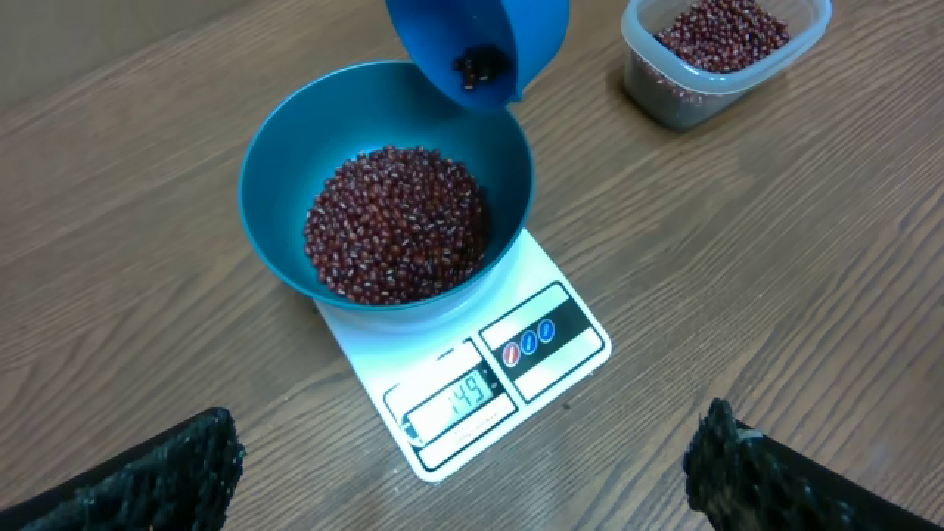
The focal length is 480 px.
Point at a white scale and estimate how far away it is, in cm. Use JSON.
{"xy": [463, 366], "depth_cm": 30.9}
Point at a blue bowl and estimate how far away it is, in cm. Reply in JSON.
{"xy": [372, 105], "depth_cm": 32.4}
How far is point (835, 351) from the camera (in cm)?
33.5
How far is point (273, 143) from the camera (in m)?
0.290
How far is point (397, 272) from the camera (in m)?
0.297
